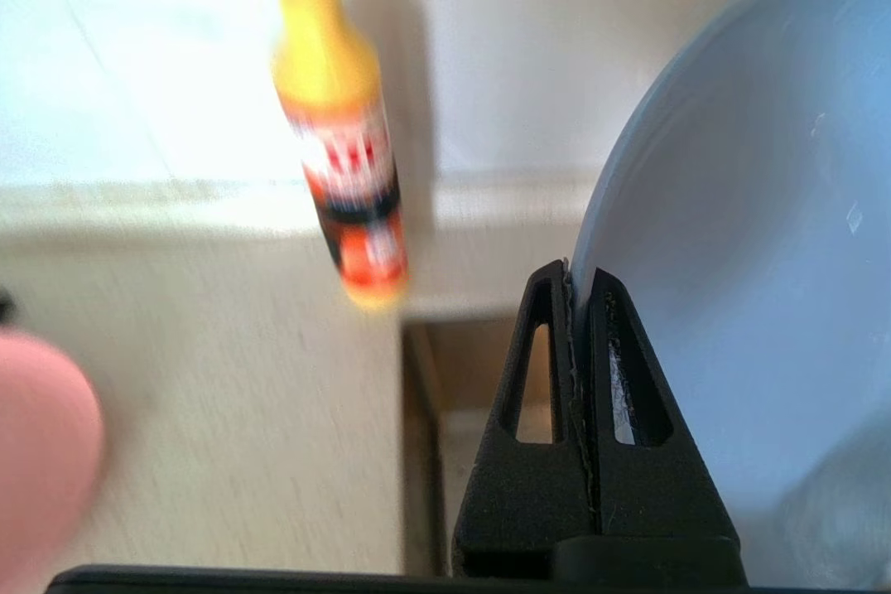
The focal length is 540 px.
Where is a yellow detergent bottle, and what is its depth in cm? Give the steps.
Pixel: (345, 156)
Endpoints: (301, 159), (390, 144)
Size in the image = sqrt((390 - 301)**2 + (159 - 144)**2) = 90 px
Real size ~ 5.4 cm
Depth = focal length * real size / size in the image = 540 * 5.4 / 90 = 32.4 cm
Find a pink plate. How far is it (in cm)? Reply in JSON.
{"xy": [30, 448], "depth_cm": 33.8}
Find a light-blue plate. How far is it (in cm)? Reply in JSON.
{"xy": [804, 274], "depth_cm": 18.2}
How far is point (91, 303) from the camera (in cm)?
40.0
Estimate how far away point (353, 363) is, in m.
0.392
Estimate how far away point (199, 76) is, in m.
0.356
